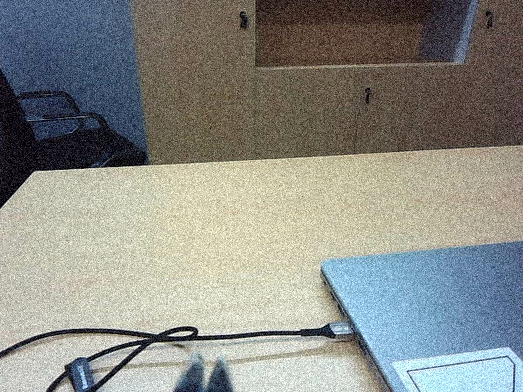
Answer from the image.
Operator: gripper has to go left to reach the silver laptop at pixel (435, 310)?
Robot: Nope
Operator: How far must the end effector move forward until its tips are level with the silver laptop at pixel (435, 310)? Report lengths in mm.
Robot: 186
